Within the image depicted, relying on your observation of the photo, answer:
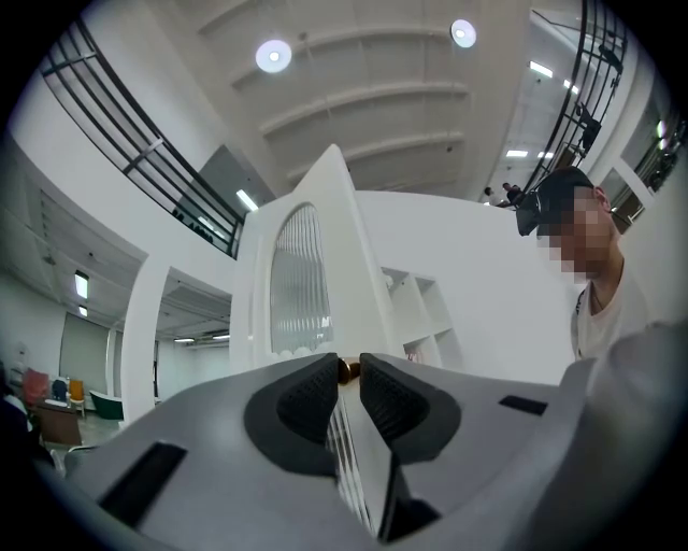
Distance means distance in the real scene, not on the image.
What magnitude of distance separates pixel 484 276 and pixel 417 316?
759 millimetres

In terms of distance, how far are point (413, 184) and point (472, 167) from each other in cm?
191.9

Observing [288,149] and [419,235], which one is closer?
[419,235]

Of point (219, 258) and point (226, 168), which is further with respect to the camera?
point (226, 168)

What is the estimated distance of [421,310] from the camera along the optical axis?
0.699 m

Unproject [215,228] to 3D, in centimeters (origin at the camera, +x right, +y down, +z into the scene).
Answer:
(-187.9, -63.4, 193.4)

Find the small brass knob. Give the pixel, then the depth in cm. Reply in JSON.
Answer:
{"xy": [348, 370], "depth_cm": 10.1}

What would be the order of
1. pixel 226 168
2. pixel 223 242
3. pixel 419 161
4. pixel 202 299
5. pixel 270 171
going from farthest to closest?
1. pixel 419 161
2. pixel 270 171
3. pixel 226 168
4. pixel 223 242
5. pixel 202 299

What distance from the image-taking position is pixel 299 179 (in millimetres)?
4248

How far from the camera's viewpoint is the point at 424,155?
3770mm

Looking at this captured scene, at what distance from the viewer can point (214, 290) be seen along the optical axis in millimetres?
1423

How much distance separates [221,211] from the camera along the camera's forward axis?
2.064 meters

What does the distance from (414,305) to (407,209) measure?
1117 millimetres

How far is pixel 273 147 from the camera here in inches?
133.07

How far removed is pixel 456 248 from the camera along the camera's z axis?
1155 mm

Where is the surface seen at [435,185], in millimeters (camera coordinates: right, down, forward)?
(2998, -2894, 4618)

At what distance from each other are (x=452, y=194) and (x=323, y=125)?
4.529m

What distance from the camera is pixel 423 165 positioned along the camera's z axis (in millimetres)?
4027
